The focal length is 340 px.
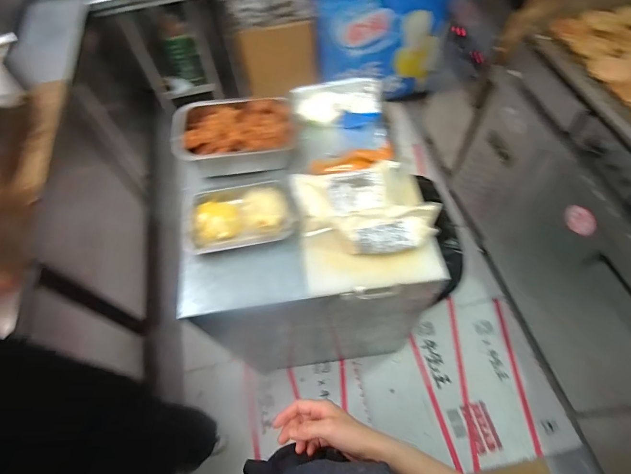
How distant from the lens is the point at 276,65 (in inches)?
69.34

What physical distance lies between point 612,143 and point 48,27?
1968 mm

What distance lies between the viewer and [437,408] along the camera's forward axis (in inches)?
49.18

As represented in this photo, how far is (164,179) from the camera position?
169.7 cm

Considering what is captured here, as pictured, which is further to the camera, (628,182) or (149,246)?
(149,246)

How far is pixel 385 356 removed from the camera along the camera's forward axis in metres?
1.394

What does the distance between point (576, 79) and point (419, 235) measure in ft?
2.064

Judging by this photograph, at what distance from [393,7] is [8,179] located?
1.561 meters

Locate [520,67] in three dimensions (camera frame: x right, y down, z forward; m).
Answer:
(0.636, -0.525, 1.056)

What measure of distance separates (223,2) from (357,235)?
1.386 meters

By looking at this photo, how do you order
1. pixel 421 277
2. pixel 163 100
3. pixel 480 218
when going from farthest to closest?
pixel 163 100, pixel 480 218, pixel 421 277

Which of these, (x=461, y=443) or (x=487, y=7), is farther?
(x=487, y=7)

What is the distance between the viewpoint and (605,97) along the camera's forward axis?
2.733ft

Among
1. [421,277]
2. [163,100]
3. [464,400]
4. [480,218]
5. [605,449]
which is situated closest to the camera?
[421,277]

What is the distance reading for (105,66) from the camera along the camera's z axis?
1.579 m

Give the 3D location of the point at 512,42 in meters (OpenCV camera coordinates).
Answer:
(0.604, -0.594, 1.045)

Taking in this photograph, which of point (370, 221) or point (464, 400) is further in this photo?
point (464, 400)

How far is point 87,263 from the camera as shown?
1.480m

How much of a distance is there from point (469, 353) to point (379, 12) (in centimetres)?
151.1

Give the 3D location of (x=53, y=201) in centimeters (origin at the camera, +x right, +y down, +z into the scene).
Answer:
(-104.2, -14.2, 136.0)

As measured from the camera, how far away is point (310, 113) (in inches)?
36.69

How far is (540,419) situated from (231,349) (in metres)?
1.173

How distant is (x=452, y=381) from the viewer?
129.8 cm
